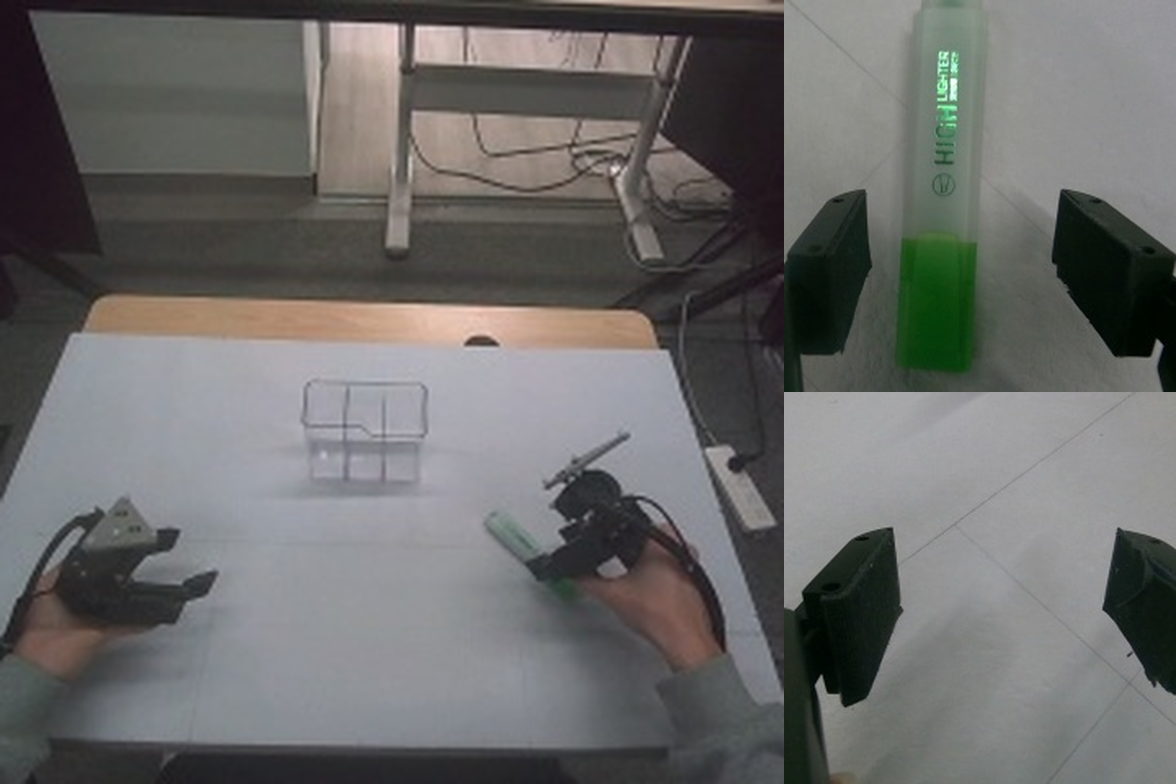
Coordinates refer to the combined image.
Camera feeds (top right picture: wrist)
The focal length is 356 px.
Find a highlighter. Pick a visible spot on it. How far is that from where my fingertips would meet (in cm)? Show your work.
Where the fingertips would meet: pixel (958, 216), depth ≈ 11.2 cm
Highlighter: pixel (945, 203), depth ≈ 10.9 cm
Forward = object depth − fingertip depth = 10.9 − 11.2 = -0.3 cm
Right of the fingertips ≈ -0.4 cm
Down from the fingertips ≈ -0.4 cm
Distance = √(forward² + right² + down²) = √((-0.3)² + (-0.4)² + (-0.4)²) = 0.6 cm
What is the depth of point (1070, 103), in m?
0.123
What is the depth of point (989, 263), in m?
0.121
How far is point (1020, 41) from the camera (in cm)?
12.6
